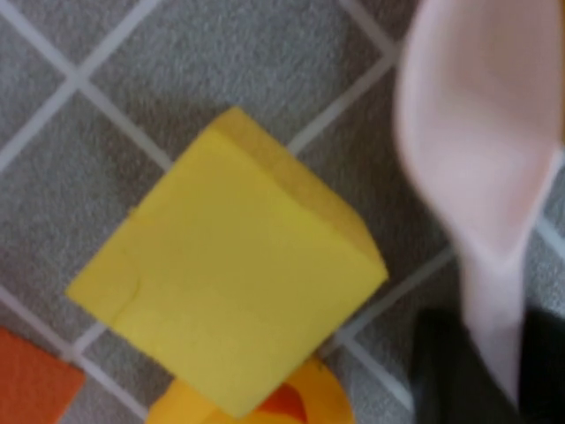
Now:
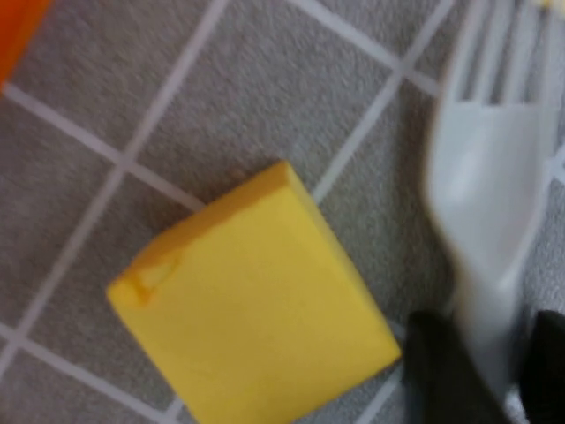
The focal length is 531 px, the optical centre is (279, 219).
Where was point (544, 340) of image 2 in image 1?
on the gripper
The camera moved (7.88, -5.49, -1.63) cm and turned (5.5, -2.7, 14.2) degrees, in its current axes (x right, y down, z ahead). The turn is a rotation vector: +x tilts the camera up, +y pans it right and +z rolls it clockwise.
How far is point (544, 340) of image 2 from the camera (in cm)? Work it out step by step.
Same point in image 1: it moves with the camera, so can't triangulate
Depth by eye ≈ 10.4 cm
